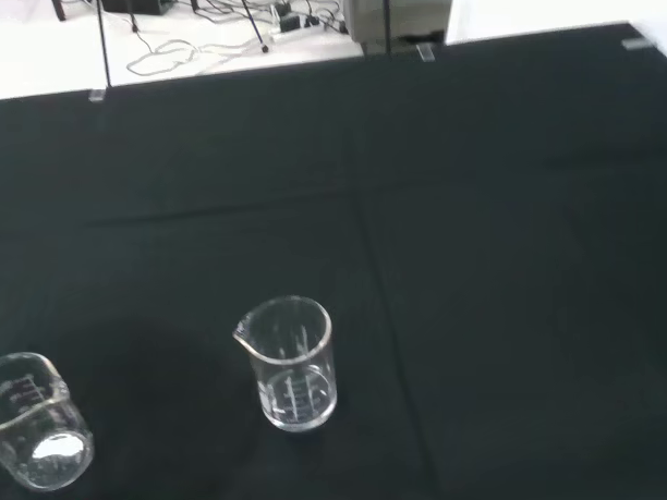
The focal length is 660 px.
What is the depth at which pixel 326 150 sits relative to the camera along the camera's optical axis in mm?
852

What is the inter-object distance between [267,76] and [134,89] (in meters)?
0.20

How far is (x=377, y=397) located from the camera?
1.858 ft

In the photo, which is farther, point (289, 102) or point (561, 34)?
point (561, 34)

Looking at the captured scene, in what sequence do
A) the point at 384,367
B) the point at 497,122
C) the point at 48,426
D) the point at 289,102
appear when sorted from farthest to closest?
the point at 289,102
the point at 497,122
the point at 384,367
the point at 48,426

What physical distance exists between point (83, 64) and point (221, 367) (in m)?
2.47

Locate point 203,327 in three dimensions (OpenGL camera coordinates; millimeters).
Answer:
(-125, -75, -641)

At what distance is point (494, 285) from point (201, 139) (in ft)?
1.47

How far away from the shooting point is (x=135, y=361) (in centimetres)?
61.6

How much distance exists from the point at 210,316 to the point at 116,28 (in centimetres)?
263.8

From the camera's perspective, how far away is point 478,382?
0.57 metres

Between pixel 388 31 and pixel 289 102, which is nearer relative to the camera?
pixel 289 102

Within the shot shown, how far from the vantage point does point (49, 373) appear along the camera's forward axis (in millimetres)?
508

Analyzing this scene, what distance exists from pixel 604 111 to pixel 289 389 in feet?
1.99

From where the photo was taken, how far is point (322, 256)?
70.4cm

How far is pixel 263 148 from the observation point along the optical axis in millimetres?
864

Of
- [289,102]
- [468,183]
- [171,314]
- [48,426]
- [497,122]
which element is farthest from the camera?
[289,102]

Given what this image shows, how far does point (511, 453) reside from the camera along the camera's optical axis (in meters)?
0.52

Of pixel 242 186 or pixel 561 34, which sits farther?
pixel 561 34

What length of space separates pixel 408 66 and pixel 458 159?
251mm

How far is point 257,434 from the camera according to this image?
548mm

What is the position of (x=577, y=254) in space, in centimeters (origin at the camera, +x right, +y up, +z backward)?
(24.9, -0.5, -68.2)

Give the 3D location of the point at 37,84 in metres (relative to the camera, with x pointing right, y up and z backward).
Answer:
(-1.149, 0.645, -2.628)
